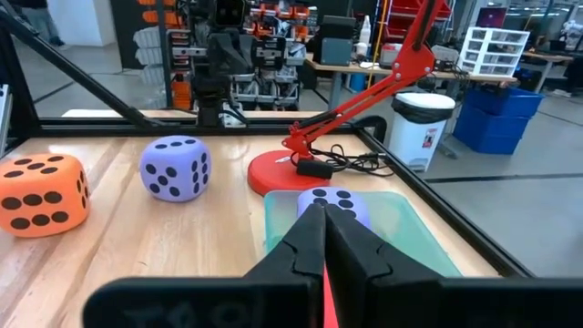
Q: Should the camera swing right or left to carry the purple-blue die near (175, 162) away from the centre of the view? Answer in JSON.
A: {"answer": "right"}
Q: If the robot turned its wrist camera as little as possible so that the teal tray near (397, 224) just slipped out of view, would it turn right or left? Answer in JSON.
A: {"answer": "left"}
